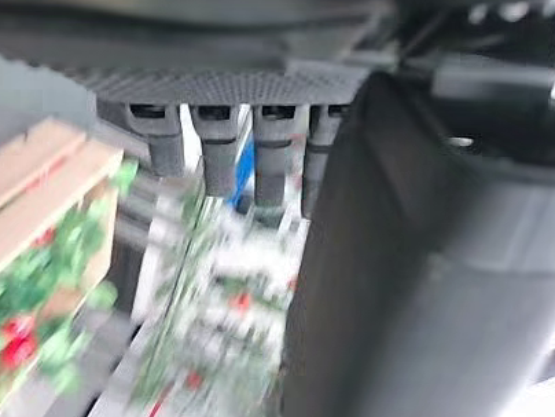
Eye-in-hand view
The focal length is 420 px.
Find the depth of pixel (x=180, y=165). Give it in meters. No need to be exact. Looks like 0.16 m.
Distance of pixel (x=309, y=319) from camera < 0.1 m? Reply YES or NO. YES
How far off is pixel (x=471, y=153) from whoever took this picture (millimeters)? I'd estimate 48 mm.
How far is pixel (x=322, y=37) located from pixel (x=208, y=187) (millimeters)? I'd say 146 mm.
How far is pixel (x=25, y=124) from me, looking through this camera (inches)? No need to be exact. Depth: 24 in.
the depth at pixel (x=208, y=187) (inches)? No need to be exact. Approximately 8 in.
